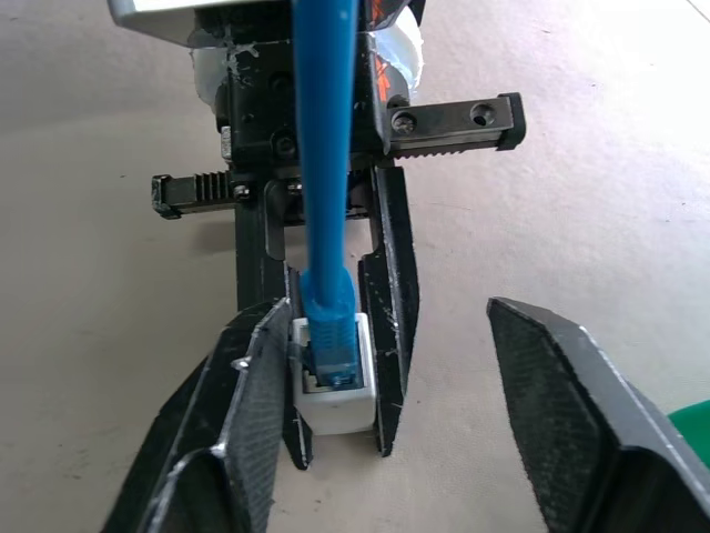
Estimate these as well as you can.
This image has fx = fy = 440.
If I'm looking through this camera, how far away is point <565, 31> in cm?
20.2
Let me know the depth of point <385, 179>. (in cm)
11.6
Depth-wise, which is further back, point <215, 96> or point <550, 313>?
point <215, 96>
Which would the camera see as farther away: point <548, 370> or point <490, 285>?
point <490, 285>
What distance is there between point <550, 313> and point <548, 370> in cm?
1.4
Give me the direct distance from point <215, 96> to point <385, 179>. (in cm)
4.9
